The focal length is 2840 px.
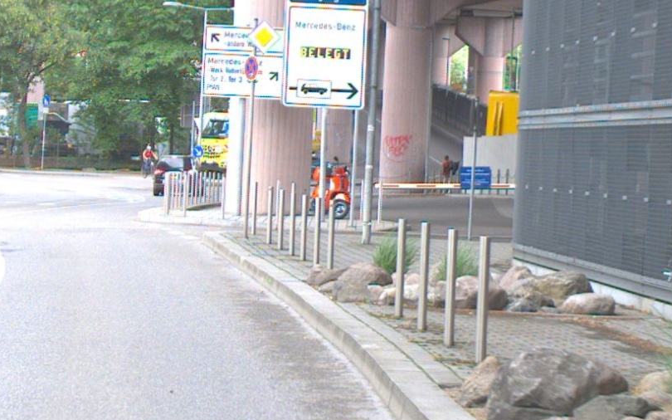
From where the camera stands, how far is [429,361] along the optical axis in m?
20.1

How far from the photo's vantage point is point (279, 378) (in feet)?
67.5

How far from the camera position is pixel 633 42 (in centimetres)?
3265

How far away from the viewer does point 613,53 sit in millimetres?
34016

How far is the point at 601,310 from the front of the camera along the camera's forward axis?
93.8 feet

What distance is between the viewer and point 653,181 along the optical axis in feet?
101

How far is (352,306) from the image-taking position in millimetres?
27606

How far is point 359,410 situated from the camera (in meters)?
18.1

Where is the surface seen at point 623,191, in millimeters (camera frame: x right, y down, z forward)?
(3292, -211, 32829)

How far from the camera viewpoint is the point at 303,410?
17949 millimetres

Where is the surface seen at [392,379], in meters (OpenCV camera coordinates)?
(0.40, 1.20, 20.34)
